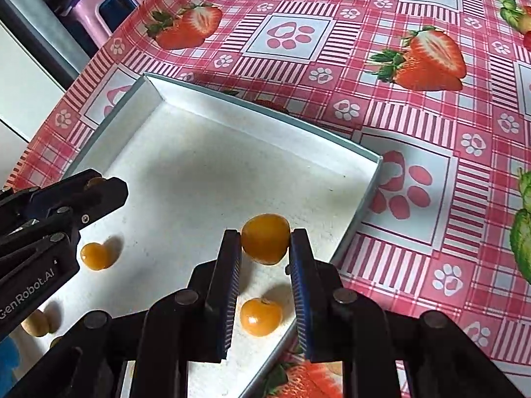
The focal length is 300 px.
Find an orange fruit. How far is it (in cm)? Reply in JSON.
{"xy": [266, 232], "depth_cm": 11.8}
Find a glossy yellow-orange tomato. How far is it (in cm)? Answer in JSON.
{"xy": [261, 314], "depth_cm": 14.0}
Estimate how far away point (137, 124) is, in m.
0.256
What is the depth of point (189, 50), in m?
0.302
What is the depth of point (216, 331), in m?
0.070
